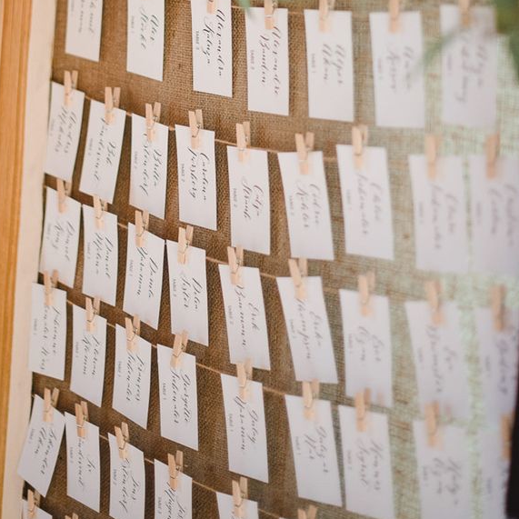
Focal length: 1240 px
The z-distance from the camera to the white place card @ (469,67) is 92 cm.
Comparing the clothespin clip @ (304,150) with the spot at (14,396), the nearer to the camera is the clothespin clip @ (304,150).
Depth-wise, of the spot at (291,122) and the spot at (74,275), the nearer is the spot at (291,122).
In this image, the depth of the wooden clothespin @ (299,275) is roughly 102 cm.
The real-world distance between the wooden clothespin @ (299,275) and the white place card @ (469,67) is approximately 22 cm.
